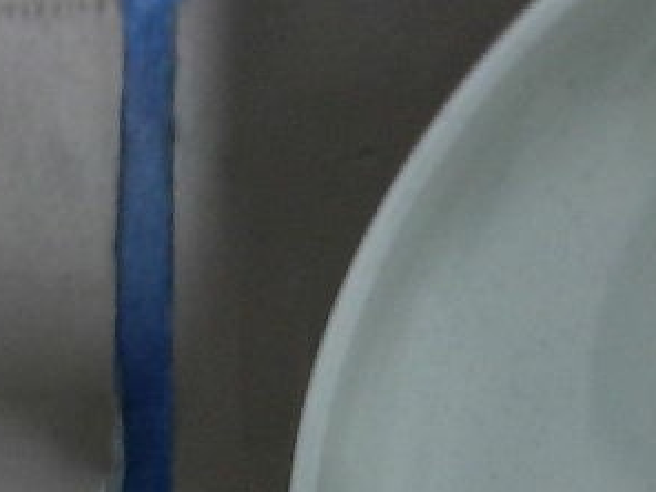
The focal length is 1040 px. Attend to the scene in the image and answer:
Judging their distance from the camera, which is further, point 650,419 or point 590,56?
point 650,419

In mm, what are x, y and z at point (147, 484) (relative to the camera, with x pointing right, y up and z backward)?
(-30, -39, -168)

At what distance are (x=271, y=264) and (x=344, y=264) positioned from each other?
0.038 ft

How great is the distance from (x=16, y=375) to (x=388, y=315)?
0.06 m

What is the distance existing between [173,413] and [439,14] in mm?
74

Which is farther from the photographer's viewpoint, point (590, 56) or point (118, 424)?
point (118, 424)

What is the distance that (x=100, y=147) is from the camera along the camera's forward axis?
0.502 ft

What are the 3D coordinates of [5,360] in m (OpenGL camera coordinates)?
(-0.050, -0.018, -0.158)

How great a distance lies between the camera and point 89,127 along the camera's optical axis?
152 millimetres

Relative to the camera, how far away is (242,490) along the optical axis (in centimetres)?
17.2

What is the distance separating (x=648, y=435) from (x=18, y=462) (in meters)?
0.10

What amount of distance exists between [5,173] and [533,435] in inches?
3.57

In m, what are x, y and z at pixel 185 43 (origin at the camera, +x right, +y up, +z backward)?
(-0.021, 0.029, -0.152)

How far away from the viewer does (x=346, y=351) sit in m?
0.14

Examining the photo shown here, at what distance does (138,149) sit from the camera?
0.15m

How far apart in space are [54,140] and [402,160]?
53mm

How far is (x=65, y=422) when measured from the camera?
0.16 meters

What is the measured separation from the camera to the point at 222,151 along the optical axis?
157 millimetres

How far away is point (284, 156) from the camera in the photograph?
159 mm

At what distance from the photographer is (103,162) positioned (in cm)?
15.4
